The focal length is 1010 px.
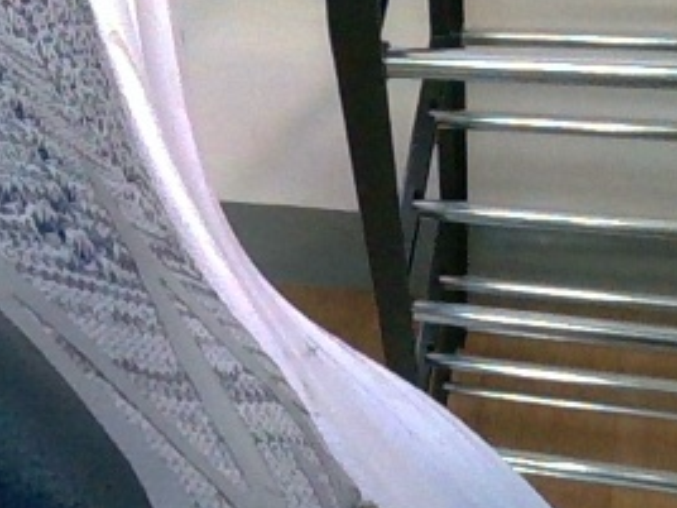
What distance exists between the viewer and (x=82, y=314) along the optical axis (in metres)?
0.084

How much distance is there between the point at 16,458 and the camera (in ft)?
0.212

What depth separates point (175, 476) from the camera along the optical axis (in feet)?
0.247

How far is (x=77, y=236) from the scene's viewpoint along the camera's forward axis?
9.2 centimetres

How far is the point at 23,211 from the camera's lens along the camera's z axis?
8.8 cm

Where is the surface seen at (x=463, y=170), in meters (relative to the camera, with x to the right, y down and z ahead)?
(0.084, -0.056, 0.711)

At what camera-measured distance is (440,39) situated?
55.8 centimetres

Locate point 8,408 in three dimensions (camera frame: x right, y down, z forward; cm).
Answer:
(-2.3, 1.1, 6.8)

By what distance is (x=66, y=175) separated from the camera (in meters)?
0.098

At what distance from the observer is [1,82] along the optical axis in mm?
101

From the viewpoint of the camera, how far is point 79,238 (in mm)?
92
